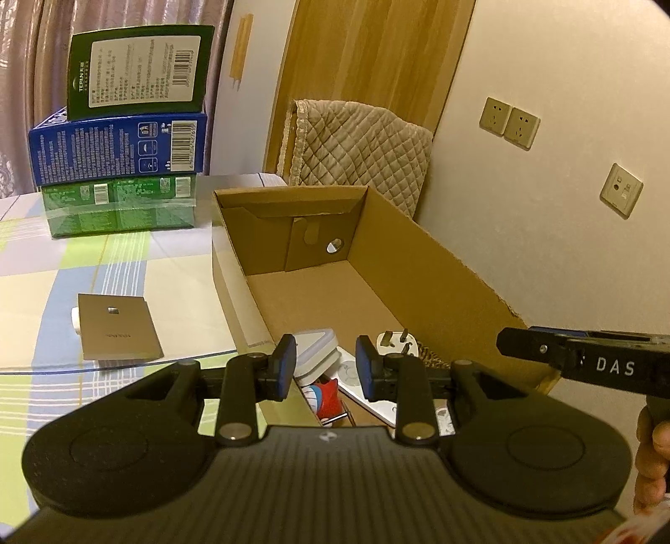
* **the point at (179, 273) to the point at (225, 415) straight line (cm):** 37.0
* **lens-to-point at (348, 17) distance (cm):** 52.5
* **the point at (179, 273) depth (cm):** 38.9
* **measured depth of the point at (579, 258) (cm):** 53.6
